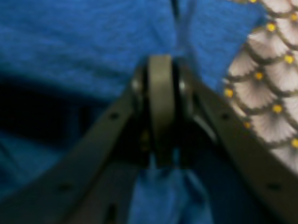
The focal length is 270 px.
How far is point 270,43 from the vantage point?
0.198 meters

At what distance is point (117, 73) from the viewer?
15.9 centimetres

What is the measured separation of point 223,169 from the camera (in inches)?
2.84

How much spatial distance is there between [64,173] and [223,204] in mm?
44

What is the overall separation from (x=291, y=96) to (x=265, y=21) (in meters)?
0.062

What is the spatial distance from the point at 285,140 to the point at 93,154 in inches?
6.57

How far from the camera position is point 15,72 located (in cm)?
15.1

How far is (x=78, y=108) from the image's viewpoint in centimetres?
16.1

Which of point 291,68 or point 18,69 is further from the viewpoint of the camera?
point 291,68

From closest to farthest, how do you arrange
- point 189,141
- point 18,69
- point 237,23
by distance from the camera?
1. point 189,141
2. point 18,69
3. point 237,23

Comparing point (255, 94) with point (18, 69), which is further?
point (255, 94)

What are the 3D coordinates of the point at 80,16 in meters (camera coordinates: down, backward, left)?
(-0.061, -0.168, 0.043)

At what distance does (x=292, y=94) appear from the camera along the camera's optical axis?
194mm

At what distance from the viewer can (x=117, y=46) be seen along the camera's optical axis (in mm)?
167

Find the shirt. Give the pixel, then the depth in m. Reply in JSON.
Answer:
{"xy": [31, 9], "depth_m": 0.165}

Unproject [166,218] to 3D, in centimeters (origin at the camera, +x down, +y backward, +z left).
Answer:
(6.7, -17.2, -1.1)

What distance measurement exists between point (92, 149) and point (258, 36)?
0.175 metres

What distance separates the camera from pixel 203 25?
18.7 cm
